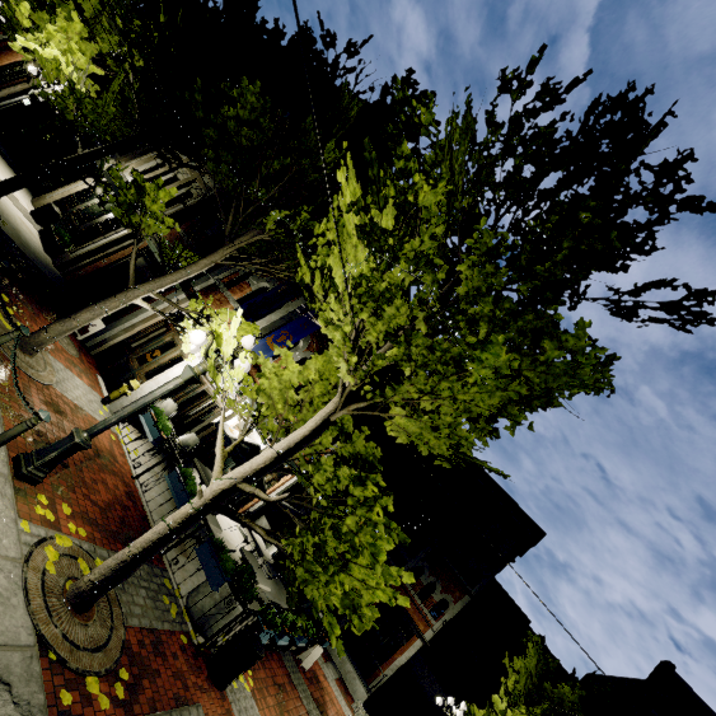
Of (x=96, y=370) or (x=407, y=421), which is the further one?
(x=96, y=370)

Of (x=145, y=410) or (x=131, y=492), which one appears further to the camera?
(x=145, y=410)

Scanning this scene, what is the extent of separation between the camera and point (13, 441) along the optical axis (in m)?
6.12

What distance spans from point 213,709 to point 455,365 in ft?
23.1

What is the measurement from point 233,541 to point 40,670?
11111 mm

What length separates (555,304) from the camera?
4.77 metres

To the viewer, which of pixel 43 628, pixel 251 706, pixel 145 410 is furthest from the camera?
pixel 145 410

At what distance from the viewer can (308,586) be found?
417 centimetres

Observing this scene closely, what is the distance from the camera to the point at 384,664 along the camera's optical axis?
20505 millimetres

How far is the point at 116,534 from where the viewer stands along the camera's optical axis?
731 cm

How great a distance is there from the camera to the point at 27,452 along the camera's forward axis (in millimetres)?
6302

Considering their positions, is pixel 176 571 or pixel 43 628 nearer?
pixel 43 628

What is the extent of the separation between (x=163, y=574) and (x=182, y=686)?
211cm

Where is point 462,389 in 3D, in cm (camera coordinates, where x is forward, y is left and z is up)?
(481, -125, -37)

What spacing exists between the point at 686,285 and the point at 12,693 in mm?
7901

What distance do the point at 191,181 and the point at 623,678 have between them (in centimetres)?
3853

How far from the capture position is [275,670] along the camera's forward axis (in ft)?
35.4

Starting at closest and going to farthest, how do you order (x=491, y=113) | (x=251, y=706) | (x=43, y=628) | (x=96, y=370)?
(x=43, y=628) < (x=491, y=113) < (x=251, y=706) < (x=96, y=370)

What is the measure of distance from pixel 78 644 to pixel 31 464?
7.96ft

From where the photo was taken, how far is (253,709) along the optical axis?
323 inches

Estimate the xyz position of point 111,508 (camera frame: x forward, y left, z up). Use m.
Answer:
(7.73, 4.59, -2.79)

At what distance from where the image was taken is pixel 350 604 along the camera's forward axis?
4.16 metres

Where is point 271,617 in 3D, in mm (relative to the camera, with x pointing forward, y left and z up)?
(8539, 1766, -5343)
